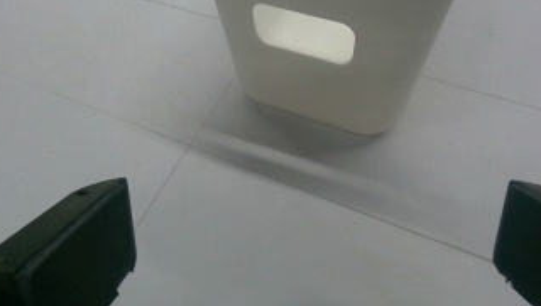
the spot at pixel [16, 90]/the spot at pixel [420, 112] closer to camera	The spot at pixel [420, 112].
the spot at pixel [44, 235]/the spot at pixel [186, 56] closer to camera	The spot at pixel [44, 235].
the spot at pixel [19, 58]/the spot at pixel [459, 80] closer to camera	The spot at pixel [459, 80].
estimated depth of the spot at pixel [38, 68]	24 centimeters.
